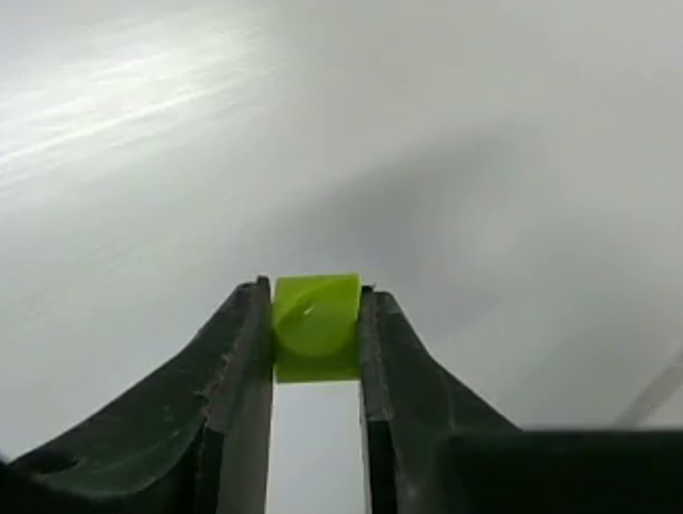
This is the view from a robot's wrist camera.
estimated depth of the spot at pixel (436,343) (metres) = 0.49
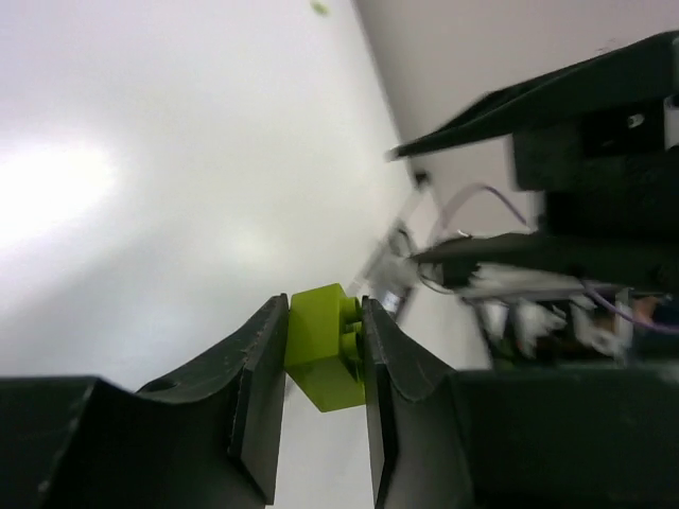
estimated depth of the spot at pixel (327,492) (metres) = 0.51
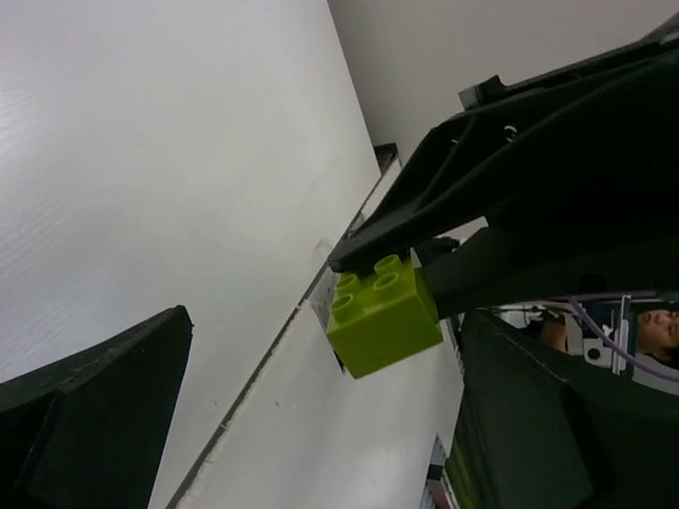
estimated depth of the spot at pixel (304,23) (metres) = 0.62
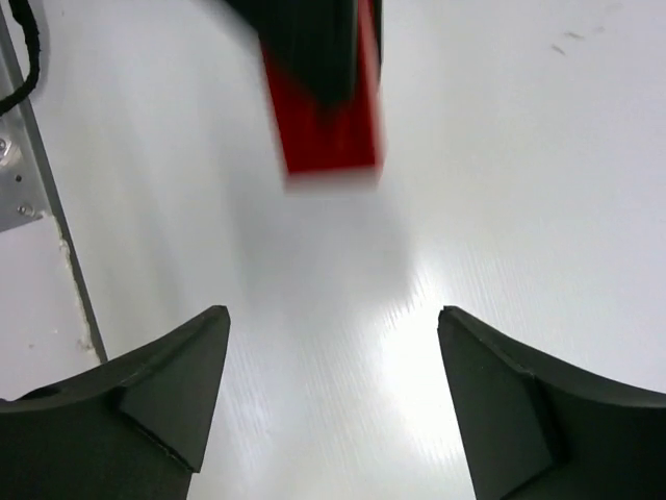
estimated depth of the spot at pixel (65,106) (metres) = 0.37
